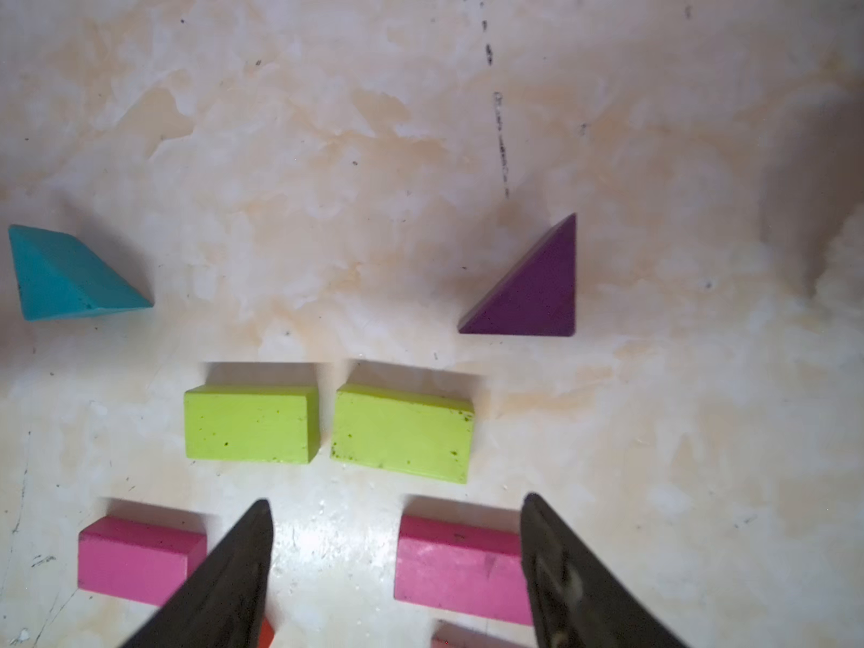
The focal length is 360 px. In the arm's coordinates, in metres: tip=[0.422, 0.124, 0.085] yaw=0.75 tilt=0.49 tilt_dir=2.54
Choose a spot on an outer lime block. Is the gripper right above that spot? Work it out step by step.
Outer lime block: pixel (396, 430)
Going straight down, the gripper lands at: (407, 449)
Offset right in the picture ~ -0.005 m
Offset up in the picture ~ 0.008 m
Picture right, in the arm's axes = (cos(yaw), sin(yaw)) = (cos(0.75), sin(0.75)) = (0.732, 0.682)
Picture up, in the arm's axes = (-sin(yaw), cos(yaw)) = (-0.682, 0.732)
Move = offset right * picture right + offset up * picture up = -0.005 * (0.732, 0.682) + 0.008 * (-0.682, 0.732) = (-0.009, 0.002) m
Goal = tip + move = (0.422, 0.124) + (-0.009, 0.002) = (0.413, 0.126) m
Distance to move = sqrt((-0.009)**2 + 0.002**2) = 0.009 m
Lined up (within 0.02 m)? 0.009 < 0.02, so yes
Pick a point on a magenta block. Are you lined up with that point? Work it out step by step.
Magenta block: pixel (457, 568)
Going straight down, the gripper lands at: (407, 449)
Offset right in the picture ~ 0.021 m
Offset up in the picture ~ -0.047 m
Picture right, in the arm's axes = (cos(yaw), sin(yaw)) = (cos(0.75), sin(0.75)) = (0.732, 0.682)
Picture up, in the arm's axes = (-sin(yaw), cos(yaw)) = (-0.682, 0.732)
Move = offset right * picture right + offset up * picture up = 0.021 * (0.732, 0.682) + (-0.047) * (-0.682, 0.732) = (0.047, -0.020) m
Goal = tip + move = (0.422, 0.124) + (0.047, -0.020) = (0.469, 0.104) m
Distance to move = sqrt(0.047**2 + (-0.020)**2) = 0.051 m
Lined up (within 0.02 m)? 0.051 >= 0.02, so no
